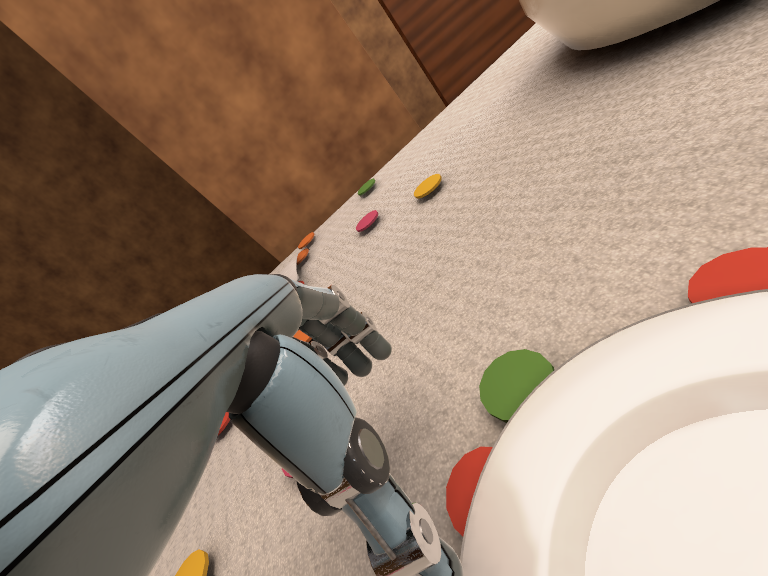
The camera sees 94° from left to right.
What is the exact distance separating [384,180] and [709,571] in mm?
720

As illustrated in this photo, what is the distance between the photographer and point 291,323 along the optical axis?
0.130 metres

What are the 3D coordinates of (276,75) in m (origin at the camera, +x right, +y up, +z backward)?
(-0.235, 0.464, -0.777)

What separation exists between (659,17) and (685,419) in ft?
1.398

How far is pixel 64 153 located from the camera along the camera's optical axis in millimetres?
1824

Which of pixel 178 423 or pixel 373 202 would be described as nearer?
pixel 178 423

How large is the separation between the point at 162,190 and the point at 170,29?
152.6 centimetres

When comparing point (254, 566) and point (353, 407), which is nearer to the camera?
point (353, 407)

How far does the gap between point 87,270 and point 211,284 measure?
664 millimetres

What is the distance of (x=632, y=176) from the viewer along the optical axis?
29.2 centimetres

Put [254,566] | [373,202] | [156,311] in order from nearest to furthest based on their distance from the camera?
[254,566]
[373,202]
[156,311]

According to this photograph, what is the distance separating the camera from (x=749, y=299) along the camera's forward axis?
165mm

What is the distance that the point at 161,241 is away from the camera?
2104 mm

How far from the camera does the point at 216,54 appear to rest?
0.738 m

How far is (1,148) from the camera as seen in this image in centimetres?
176.0

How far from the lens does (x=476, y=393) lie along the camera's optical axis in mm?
254

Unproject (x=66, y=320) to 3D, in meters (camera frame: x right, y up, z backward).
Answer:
(-1.936, -0.198, -2.171)

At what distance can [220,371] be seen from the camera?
0.082 m

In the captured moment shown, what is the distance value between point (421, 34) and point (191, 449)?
1.484 metres

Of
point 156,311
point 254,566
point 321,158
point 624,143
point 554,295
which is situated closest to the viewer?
point 554,295

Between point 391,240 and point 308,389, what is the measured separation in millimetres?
437

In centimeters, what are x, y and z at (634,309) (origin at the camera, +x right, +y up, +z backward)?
(15.3, -1.3, -21.8)

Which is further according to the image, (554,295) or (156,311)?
(156,311)
